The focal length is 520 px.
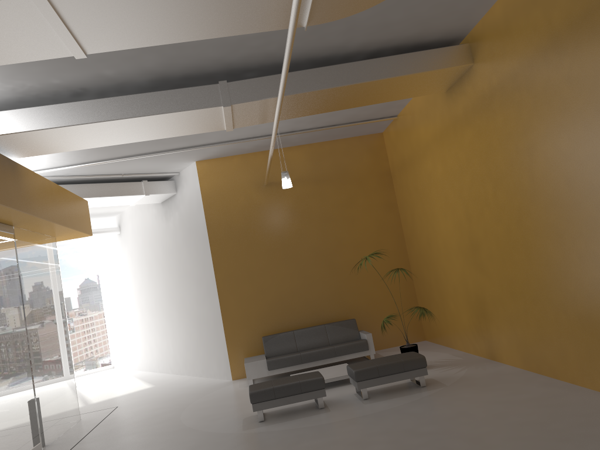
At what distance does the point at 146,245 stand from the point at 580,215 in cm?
1068

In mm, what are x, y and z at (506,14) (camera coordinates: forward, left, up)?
(5945, -2363, 2410)

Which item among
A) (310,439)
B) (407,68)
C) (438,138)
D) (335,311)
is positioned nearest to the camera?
(310,439)

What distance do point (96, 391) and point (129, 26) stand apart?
10197 millimetres

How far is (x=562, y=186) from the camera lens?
5474 mm

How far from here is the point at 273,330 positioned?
10501mm

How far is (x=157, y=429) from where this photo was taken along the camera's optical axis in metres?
7.44

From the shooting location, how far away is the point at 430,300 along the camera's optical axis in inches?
397

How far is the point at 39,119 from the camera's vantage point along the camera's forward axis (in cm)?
621

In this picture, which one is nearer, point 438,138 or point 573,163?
point 573,163

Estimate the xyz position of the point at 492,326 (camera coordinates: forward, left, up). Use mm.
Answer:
(7647, -2833, -1487)

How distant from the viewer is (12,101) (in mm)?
6351

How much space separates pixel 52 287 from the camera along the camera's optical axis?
351 inches

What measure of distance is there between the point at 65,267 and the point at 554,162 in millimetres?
15035

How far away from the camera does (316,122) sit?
31.4 ft

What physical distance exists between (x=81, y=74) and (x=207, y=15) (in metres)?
2.28

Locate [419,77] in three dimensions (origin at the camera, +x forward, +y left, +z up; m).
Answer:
(6.92, -1.59, 1.97)

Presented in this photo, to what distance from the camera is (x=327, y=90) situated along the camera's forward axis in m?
6.70

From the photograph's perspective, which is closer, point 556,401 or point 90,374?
point 556,401

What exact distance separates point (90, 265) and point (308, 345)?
985 cm

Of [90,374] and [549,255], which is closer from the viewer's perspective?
[549,255]

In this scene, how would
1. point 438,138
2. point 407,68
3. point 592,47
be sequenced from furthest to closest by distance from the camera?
point 438,138 > point 407,68 > point 592,47

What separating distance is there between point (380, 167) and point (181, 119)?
5507 mm
